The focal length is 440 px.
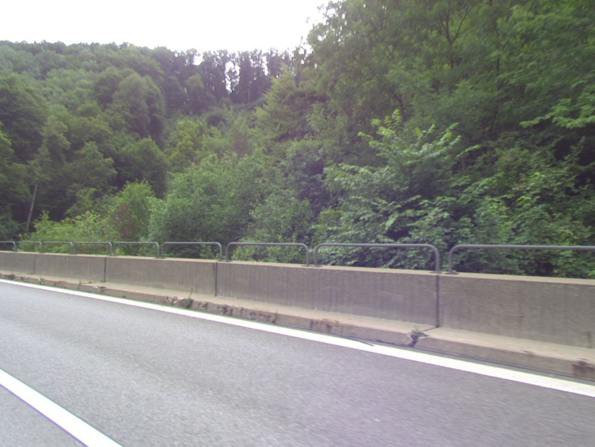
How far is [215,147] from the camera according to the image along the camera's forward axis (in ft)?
172

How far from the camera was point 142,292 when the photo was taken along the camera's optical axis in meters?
10.7

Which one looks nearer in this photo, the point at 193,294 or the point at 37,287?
the point at 193,294

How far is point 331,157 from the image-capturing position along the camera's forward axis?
65.2 ft

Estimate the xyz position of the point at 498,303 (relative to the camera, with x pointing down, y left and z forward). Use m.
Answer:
(0.96, -2.49, 5.38)

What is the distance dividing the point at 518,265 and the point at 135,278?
915 cm

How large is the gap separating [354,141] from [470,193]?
737 cm

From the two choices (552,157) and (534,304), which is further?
(552,157)

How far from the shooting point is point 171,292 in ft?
34.1

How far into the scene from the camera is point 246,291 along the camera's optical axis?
8642 mm

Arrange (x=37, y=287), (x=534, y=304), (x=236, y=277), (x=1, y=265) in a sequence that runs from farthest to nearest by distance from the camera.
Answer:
(x=1, y=265), (x=37, y=287), (x=236, y=277), (x=534, y=304)

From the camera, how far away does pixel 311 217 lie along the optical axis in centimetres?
1748

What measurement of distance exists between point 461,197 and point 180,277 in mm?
8157

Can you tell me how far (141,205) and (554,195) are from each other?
3930 centimetres

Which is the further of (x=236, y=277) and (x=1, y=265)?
(x=1, y=265)

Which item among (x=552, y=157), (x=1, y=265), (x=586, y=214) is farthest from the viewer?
(x=1, y=265)

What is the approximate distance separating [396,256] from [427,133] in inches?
137

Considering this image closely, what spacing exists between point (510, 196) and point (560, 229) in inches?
86.4

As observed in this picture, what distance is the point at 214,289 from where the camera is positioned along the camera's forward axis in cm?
931

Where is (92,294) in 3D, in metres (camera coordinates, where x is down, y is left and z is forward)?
(1.77, 5.25, 11.56)

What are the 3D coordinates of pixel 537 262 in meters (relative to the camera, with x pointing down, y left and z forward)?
(0.91, -5.71, 10.32)

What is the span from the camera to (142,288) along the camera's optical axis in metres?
11.3

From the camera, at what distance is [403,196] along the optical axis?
1314cm
